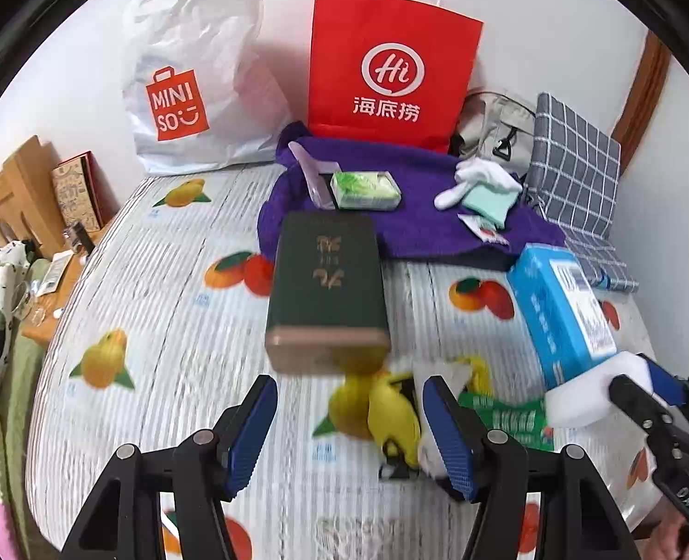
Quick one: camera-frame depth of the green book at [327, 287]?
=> 18.9cm.
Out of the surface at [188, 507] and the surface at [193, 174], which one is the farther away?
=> The surface at [193, 174].
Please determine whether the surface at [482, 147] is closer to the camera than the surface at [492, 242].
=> No.
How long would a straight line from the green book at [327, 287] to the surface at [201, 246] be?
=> 17.8cm.
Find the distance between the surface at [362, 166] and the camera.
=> 39.5cm.
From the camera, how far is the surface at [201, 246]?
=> 28.3cm.
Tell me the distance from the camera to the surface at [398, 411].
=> 17.6cm.
